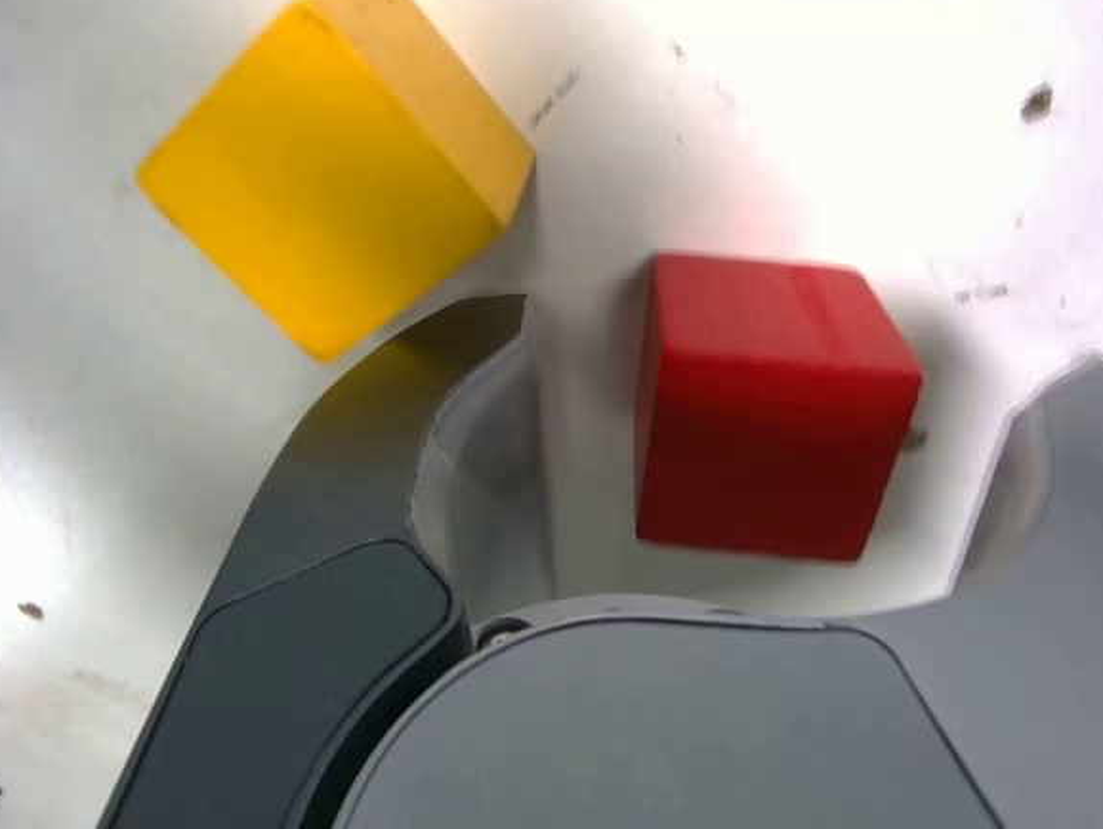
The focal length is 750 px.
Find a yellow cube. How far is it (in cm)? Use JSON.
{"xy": [338, 161], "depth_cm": 10.3}
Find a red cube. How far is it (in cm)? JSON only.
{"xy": [766, 402], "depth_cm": 10.9}
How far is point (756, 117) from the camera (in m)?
0.132
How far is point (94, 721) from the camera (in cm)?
25.9
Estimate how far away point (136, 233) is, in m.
0.157
